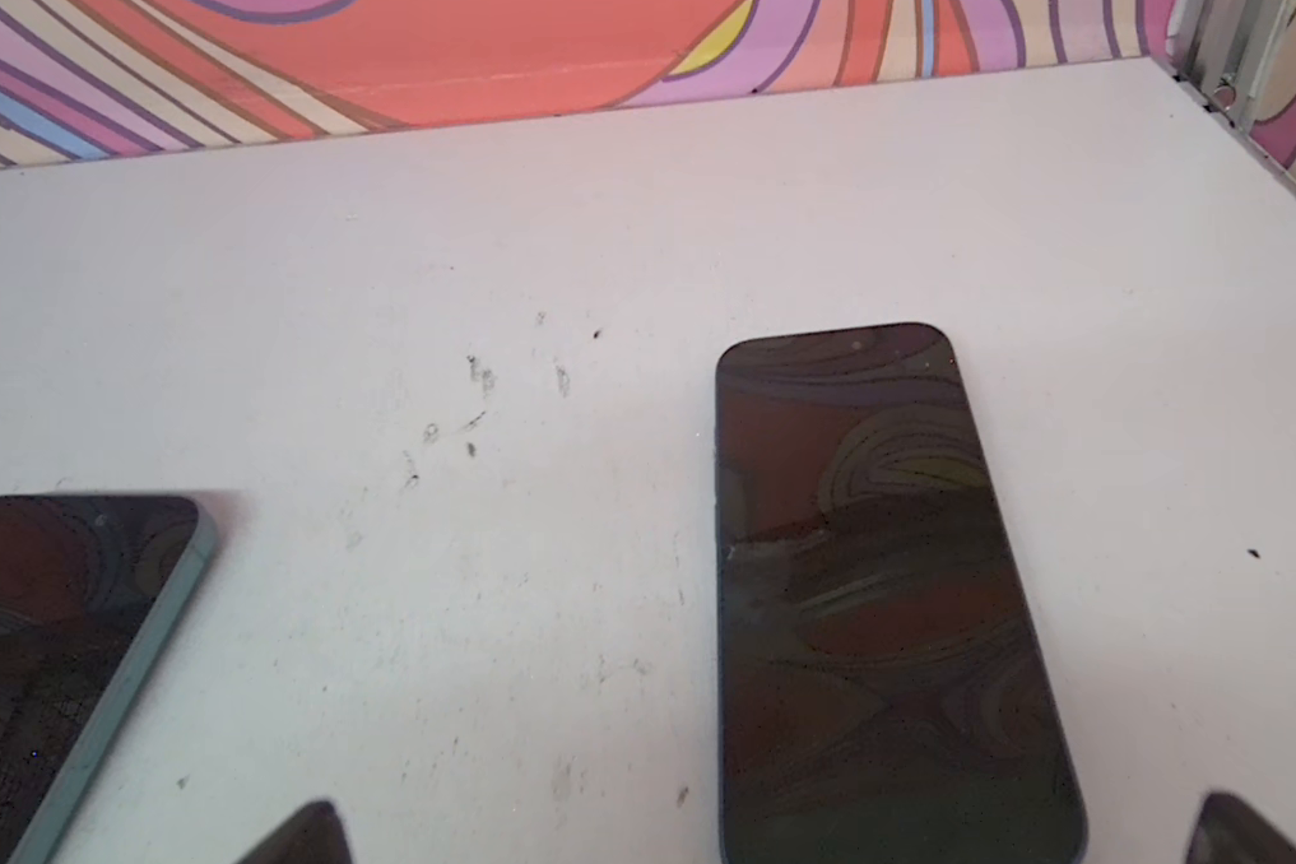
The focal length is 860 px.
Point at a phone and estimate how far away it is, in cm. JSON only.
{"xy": [897, 763], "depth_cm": 17.4}
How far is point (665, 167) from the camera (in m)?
0.357
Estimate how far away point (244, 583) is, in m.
0.220
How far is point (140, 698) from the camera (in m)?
0.199
